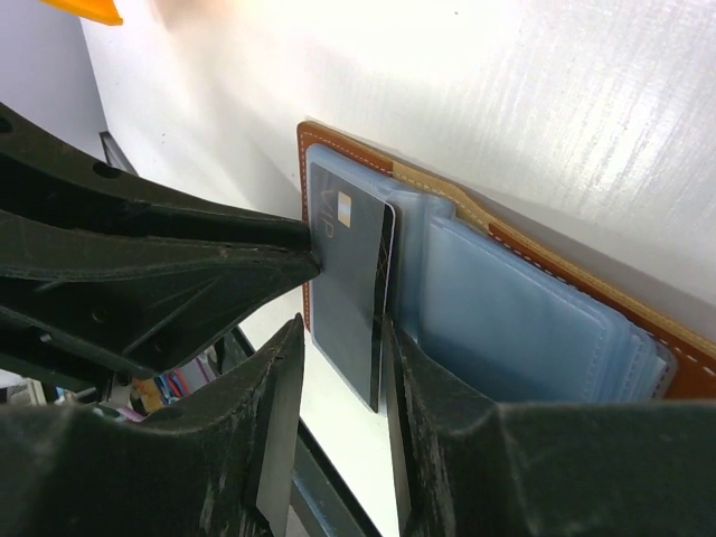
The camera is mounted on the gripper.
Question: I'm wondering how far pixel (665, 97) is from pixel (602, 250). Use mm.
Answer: 31 mm

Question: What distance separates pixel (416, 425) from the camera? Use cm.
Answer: 6.4 cm

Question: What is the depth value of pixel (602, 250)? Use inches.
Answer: 3.7 in

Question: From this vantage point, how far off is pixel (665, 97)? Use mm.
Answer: 76 mm

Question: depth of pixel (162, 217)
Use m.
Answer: 0.162 m

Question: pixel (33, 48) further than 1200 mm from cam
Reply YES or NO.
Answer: NO

